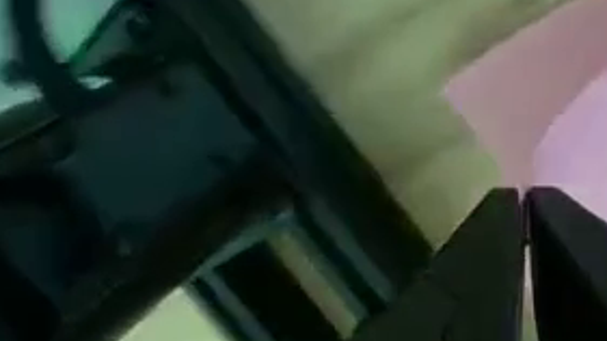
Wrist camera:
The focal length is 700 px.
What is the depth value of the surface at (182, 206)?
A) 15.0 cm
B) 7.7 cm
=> A) 15.0 cm
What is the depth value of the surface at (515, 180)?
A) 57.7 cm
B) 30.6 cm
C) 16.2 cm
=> C) 16.2 cm
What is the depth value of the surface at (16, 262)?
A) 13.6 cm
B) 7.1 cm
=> A) 13.6 cm
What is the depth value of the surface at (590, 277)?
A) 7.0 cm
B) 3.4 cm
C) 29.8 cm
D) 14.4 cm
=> A) 7.0 cm
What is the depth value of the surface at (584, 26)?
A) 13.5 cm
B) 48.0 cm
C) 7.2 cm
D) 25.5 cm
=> A) 13.5 cm
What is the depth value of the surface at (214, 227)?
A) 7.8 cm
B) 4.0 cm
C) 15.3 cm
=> C) 15.3 cm
